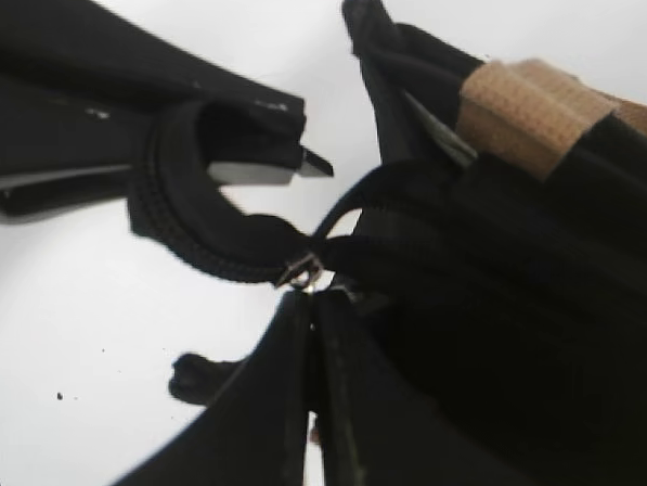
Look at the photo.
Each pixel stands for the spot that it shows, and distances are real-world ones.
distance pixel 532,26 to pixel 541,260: 224mm
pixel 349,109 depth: 318mm
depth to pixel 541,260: 118mm
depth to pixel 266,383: 82mm
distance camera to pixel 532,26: 293mm
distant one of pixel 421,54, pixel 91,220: pixel 91,220
